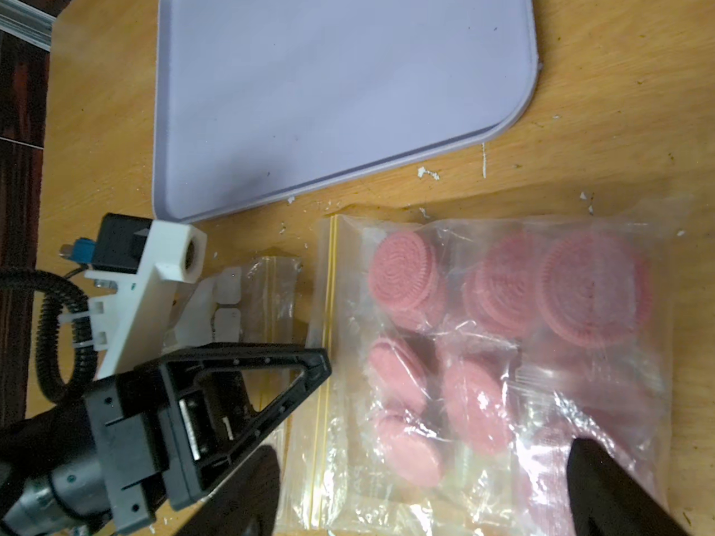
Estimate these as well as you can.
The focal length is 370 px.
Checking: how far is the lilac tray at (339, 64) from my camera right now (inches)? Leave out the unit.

10.7

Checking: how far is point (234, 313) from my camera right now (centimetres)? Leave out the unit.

30.3

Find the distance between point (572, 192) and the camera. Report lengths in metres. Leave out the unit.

0.170

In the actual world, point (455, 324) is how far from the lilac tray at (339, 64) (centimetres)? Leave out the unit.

20.1

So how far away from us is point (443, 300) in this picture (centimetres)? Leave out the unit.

18.0

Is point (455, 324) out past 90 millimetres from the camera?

yes

